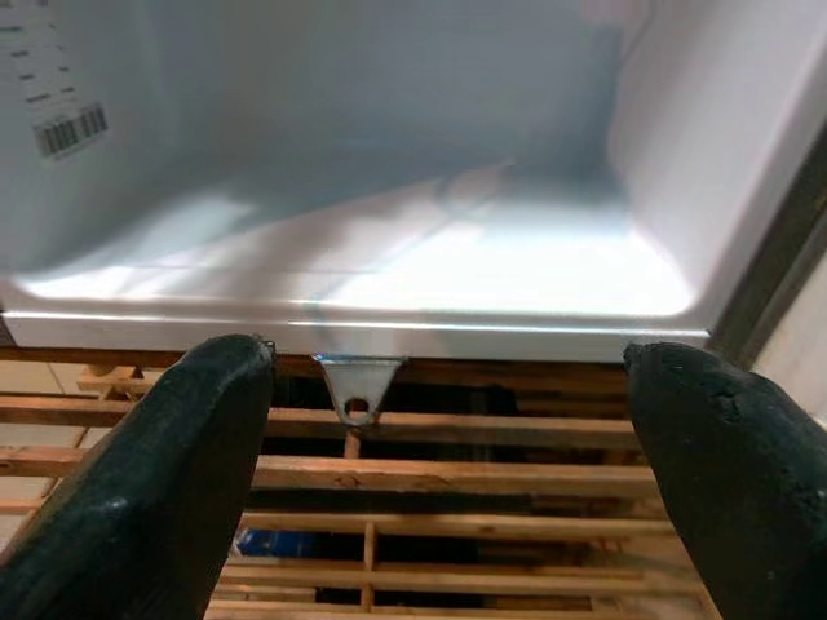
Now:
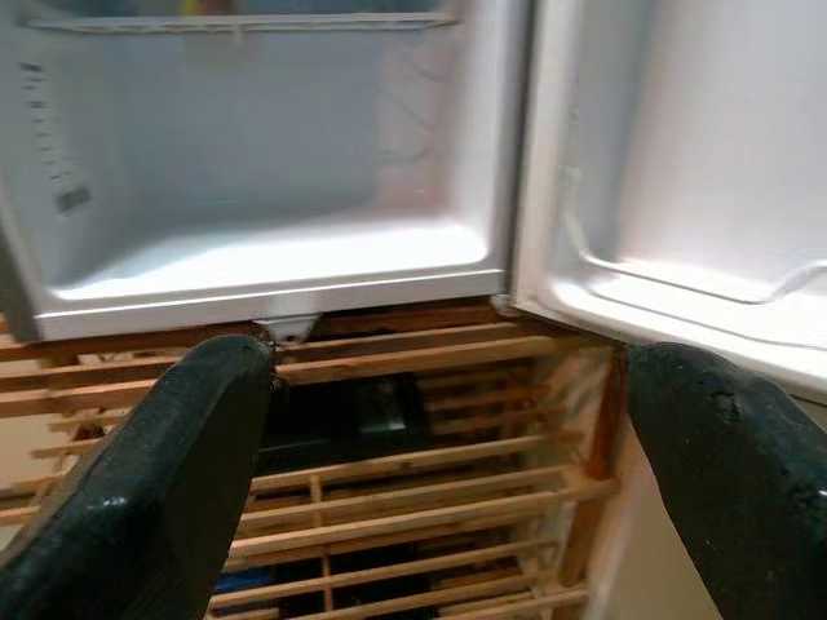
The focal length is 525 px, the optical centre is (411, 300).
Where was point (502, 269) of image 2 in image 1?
[706, 332]
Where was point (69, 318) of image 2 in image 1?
[44, 322]
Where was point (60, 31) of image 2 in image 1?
out of view
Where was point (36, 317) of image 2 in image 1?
[1, 314]
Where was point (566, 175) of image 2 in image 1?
out of view
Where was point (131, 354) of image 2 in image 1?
[135, 372]
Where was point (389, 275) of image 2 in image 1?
[520, 318]
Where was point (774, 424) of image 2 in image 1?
on the gripper
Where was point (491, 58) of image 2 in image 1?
out of view
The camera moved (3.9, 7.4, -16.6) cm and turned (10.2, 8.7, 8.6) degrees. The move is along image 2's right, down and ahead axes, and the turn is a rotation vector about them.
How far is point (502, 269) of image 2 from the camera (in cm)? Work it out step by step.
In image 1: (706, 332)
Lens distortion: small
Without the rotation = (706, 332) rotated by (-10.2, -8.7, -8.6) degrees = (621, 385)
Parallax in x = 621 - 502 = 119 px
Pixels from centre = 621 - 411 = 210 px
Depth = (focal length * move right - pixels from centre * move ahead) / parallax = (525 * 3.9 - 210 * (-16.6)) / 119 = (2047.5 - (-3486)) / 119 = 5533.5 / 119 = 46.5 cm
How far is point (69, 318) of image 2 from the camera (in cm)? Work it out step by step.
In image 1: (44, 322)
Lens distortion: small
Without the rotation = (44, 322) rotated by (-10.2, -8.7, -8.6) degrees = (-90, 498)
Parallax in y = 498 - 318 = 180 px
Pixels from centre = 498 - 300 = 198 px
Depth = (focal length * move down - pixels from centre * move ahead) / parallax = (525 * 7.4 - 198 * (-16.6)) / 180 = (3885 - (-3286.8)) / 180 = 7171.8 / 180 = 39.8 cm
